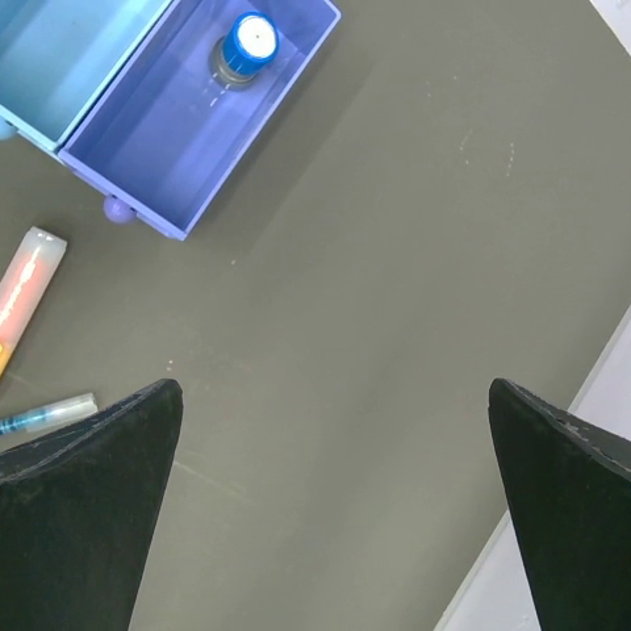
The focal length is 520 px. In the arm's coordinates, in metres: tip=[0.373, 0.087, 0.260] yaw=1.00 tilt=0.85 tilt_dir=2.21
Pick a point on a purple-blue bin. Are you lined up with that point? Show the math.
Purple-blue bin: at (161, 141)
Going straight down, the gripper lands at: (209, 318)
Error right in the image ≈ -0.032 m
Error up in the image ≈ 0.120 m
Image right, in the arm's axes = (cos(yaw), sin(yaw)) = (cos(1.00), sin(1.00)) = (0.540, 0.841)
Image up, in the arm's axes = (-sin(yaw), cos(yaw)) = (-0.841, 0.540)
Move = error right · image right + error up · image up = -0.032 · (0.540, 0.841) + 0.120 · (-0.841, 0.540) = (-0.118, 0.038) m
Target = tip + move = (0.373, 0.087) + (-0.118, 0.038) = (0.255, 0.125) m
Distance to move = √((-0.118)² + 0.038²) = 0.124 m
Lined up (within 0.02 m)? 0.124 ≥ 0.02, so no
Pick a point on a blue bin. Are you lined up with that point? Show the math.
Blue bin: at (33, 59)
Going straight down, the gripper lands at: (209, 318)
Error right in the image ≈ -0.105 m
Error up in the image ≈ 0.161 m
Image right, in the arm's axes = (cos(yaw), sin(yaw)) = (cos(1.00), sin(1.00)) = (0.540, 0.841)
Image up, in the arm's axes = (-sin(yaw), cos(yaw)) = (-0.841, 0.540)
Move = error right · image right + error up · image up = -0.105 · (0.540, 0.841) + 0.161 · (-0.841, 0.540) = (-0.192, -0.001) m
Target = tip + move = (0.373, 0.087) + (-0.192, -0.001) = (0.181, 0.086) m
Distance to move = √((-0.192)² + (-0.001)²) = 0.192 m
Lined up (within 0.02 m)? 0.192 ≥ 0.02, so no
